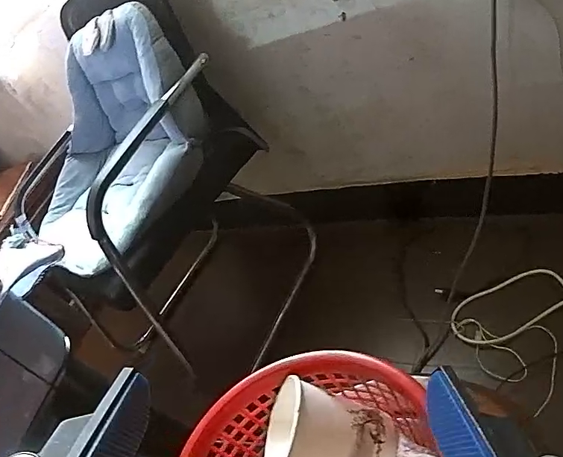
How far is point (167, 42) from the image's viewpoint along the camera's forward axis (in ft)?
2.71

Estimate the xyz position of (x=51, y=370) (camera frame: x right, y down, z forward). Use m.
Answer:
(-0.187, 0.112, 0.324)

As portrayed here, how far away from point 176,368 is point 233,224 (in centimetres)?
50.9

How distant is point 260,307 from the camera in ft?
3.91

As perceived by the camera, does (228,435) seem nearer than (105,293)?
Yes

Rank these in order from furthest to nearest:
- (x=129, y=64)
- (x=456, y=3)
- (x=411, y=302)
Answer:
(x=411, y=302) → (x=129, y=64) → (x=456, y=3)

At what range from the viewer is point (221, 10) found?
35.02 inches

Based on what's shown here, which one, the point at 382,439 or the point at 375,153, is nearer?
the point at 382,439

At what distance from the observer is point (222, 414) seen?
326 millimetres

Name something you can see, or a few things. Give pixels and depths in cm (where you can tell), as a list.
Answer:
- cream paper cup (332, 446): 27.1 cm
- pale blue quilted cushion (124, 121)

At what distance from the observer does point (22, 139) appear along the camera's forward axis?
160.9cm

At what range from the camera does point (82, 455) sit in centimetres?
7.8

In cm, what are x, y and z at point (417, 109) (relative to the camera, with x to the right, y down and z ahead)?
(28.2, -25.0, 90.6)

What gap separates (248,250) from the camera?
137.8 centimetres

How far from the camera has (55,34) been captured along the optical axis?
1.10m

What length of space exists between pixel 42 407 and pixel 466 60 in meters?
0.84

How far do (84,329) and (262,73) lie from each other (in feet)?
3.40

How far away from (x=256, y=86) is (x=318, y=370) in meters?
0.83
